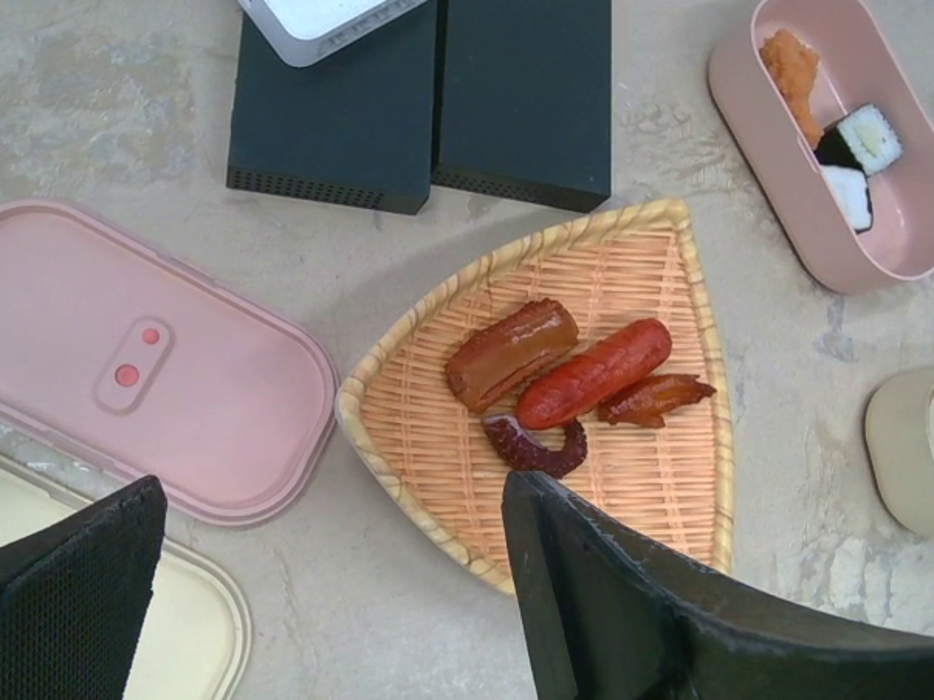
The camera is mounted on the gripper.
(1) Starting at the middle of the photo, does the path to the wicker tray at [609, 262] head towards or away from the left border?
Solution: away from
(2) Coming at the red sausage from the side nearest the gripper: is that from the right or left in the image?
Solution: left
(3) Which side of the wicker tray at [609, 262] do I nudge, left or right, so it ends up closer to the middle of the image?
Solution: right
